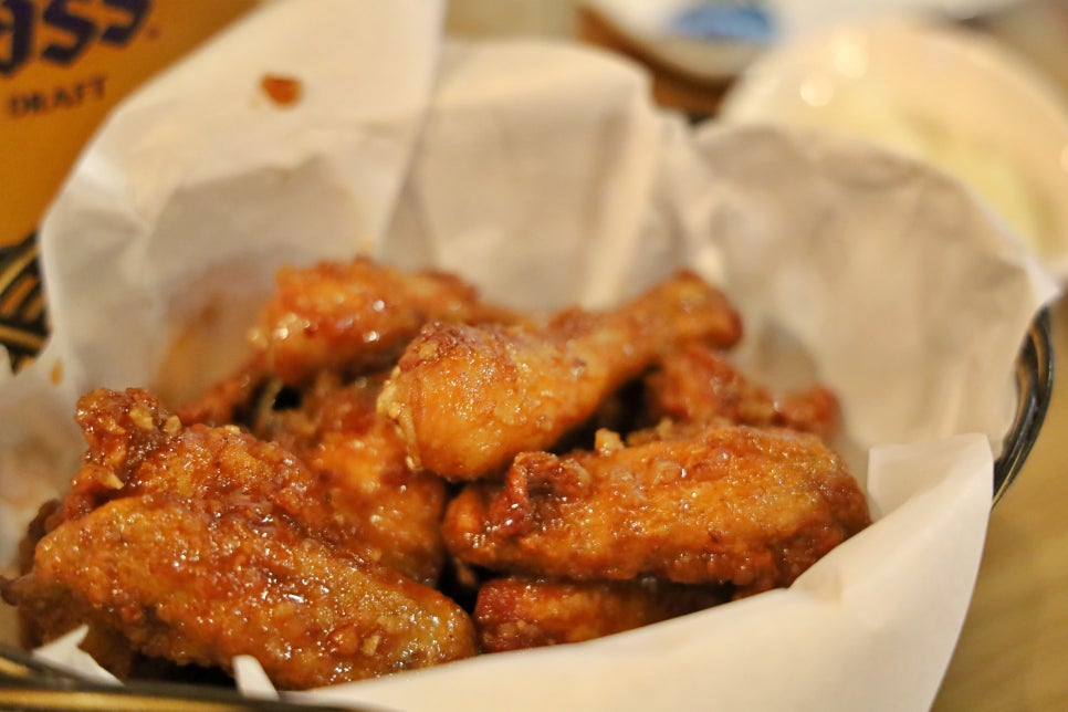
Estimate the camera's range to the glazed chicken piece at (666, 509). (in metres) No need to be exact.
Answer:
Estimated at 0.27 m.
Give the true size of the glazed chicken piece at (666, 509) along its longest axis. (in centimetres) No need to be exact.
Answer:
Around 9 cm long.
